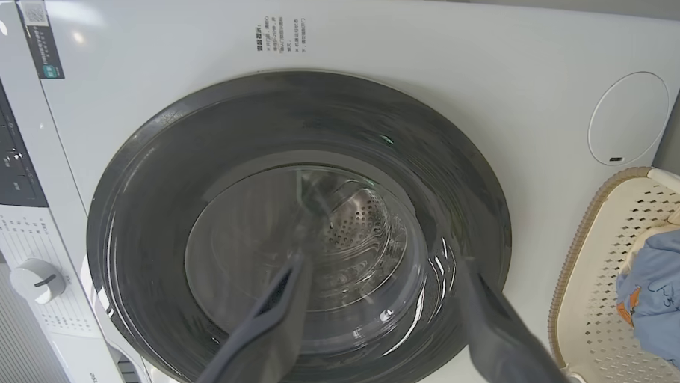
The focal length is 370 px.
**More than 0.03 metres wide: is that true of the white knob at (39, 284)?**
yes

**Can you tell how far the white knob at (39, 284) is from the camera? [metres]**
0.389 metres

